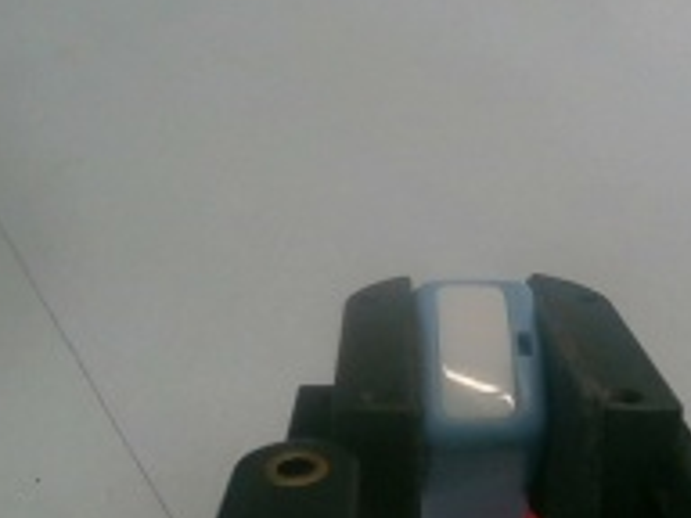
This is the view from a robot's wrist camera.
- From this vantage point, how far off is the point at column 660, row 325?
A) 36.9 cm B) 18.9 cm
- B) 18.9 cm
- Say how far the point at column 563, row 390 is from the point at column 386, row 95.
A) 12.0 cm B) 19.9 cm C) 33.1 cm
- B) 19.9 cm
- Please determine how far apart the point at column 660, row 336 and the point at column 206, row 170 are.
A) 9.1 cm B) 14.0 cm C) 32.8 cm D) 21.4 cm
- B) 14.0 cm
